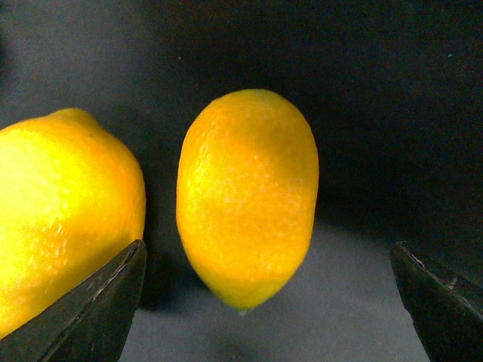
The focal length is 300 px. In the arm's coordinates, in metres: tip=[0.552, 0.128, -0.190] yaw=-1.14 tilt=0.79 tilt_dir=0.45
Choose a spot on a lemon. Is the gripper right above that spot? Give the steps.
Lemon: pixel (247, 196)
Going straight down, the gripper lands at: (264, 252)
Error right in the picture: about -0.006 m
Error up in the picture: about 0.016 m
Picture right, in the arm's axes = (cos(yaw), sin(yaw)) = (cos(-1.14), sin(-1.14)) = (0.418, -0.909)
Picture up, in the arm's axes = (-sin(yaw), cos(yaw)) = (0.909, 0.418)
Move = error right * picture right + error up * picture up = -0.006 * (0.418, -0.909) + 0.016 * (0.909, 0.418) = (0.012, 0.012) m
Target = tip + move = (0.552, 0.128) + (0.012, 0.012) = (0.564, 0.140) m
Length of the move = sqrt(0.012^2 + 0.012^2) = 0.017 m
Lined up (within 0.02 m)? 0.017 < 0.02, so yes
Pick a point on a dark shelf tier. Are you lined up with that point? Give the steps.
Dark shelf tier: pixel (377, 90)
Going straight down, the gripper lands at: (264, 252)
Error right in the picture: about 0.057 m
Error up in the picture: about 0.078 m
Picture right, in the arm's axes = (cos(yaw), sin(yaw)) = (cos(-1.14), sin(-1.14)) = (0.418, -0.909)
Picture up, in the arm's axes = (-sin(yaw), cos(yaw)) = (0.909, 0.418)
Move = error right * picture right + error up * picture up = 0.057 * (0.418, -0.909) + 0.078 * (0.909, 0.418) = (0.095, -0.019) m
Target = tip + move = (0.552, 0.128) + (0.095, -0.019) = (0.647, 0.109) m
Length of the move = sqrt(0.095^2 + (-0.019)^2) = 0.097 m
Lined up (within 0.02 m)? 0.097 >= 0.02, so no
